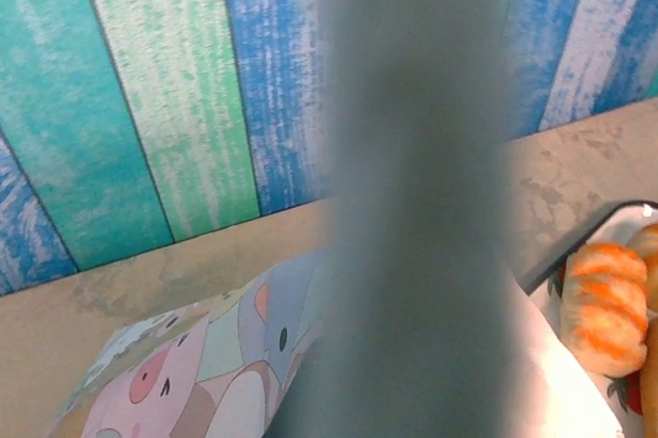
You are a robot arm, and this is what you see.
**Before I do anything, I need to know how wide the round bun at (603, 306) is.
[A] 0.062 meters [B] 0.120 meters**
A

**Which is closer: the round bun at (603, 306), the tray at (630, 217)?
[A] the tray [B] the round bun**
B

**Can u tell how long the round bun at (603, 306) is
[A] 0.015 meters [B] 0.055 meters [C] 0.028 meters [D] 0.107 meters**
D

